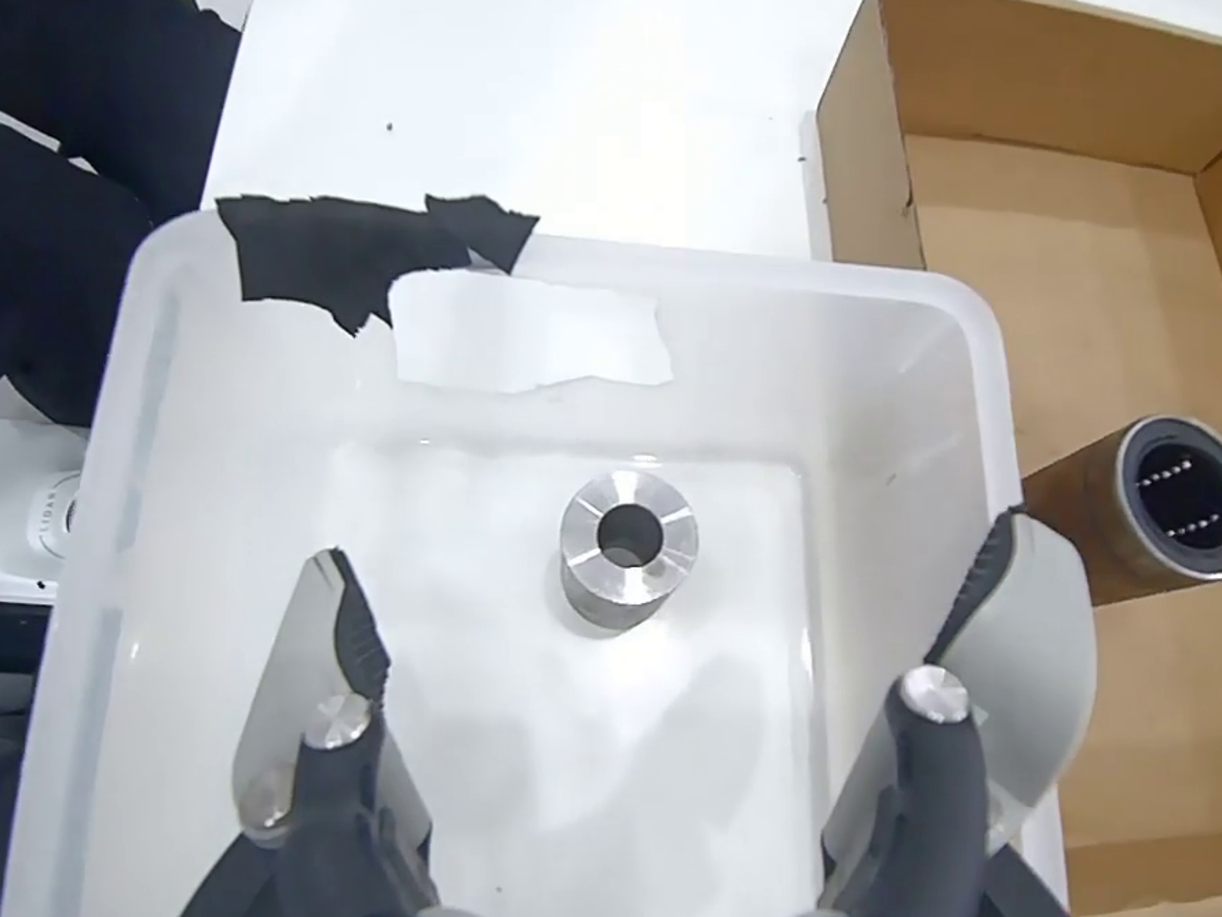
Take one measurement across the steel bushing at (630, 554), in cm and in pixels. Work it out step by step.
True size ~ 3.8 cm
Edges: (570, 501), (672, 591)
Apparent size = sqrt((672 - 570)**2 + (591 - 501)**2) = 136 px
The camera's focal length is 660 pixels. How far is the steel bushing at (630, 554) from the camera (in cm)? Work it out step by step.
Depth = focal length * true size / apparent size = 660 * 3.8 / 136 = 18.4 cm
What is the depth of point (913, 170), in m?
0.292
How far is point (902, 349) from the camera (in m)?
0.174
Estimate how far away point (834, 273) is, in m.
0.157
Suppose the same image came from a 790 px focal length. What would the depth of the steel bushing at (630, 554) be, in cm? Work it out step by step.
Depth = focal length * true size / apparent size = 790 * 3.8 / 136 = 22.1 cm
